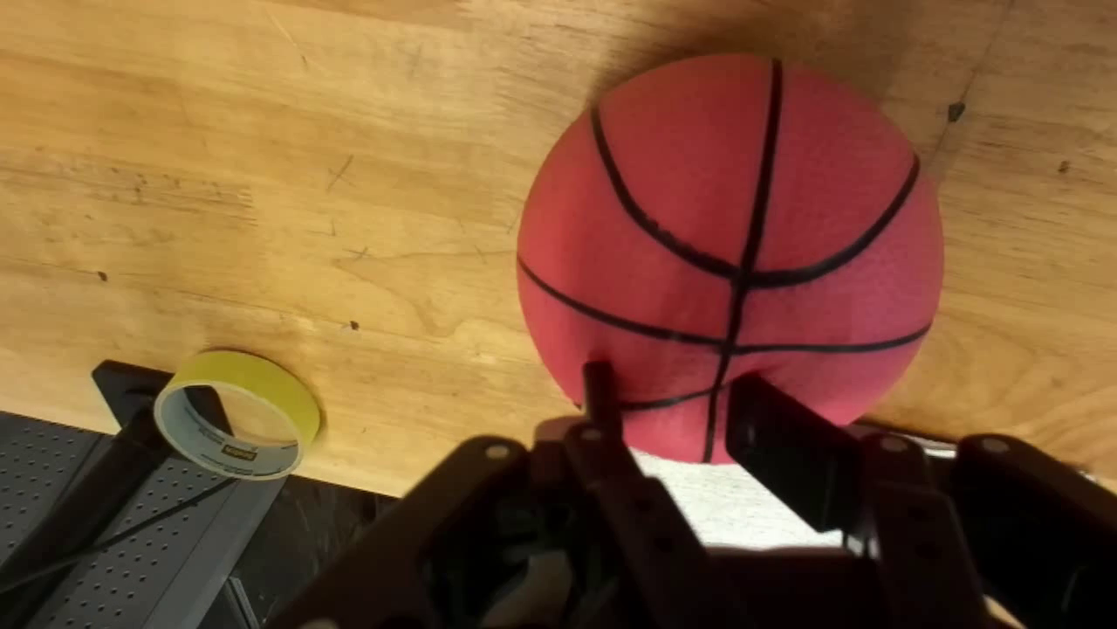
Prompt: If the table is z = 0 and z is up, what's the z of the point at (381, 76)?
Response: 0.0 cm

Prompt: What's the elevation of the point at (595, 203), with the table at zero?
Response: 8.5 cm

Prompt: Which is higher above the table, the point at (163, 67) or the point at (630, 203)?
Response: The point at (630, 203)

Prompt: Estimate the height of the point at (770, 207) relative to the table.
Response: 9.1 cm

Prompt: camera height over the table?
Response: 22.2 cm

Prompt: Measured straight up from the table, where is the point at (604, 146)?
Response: 7.5 cm

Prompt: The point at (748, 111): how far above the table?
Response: 7.5 cm

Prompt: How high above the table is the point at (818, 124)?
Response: 7.6 cm

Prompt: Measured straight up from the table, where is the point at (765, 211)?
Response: 9.1 cm

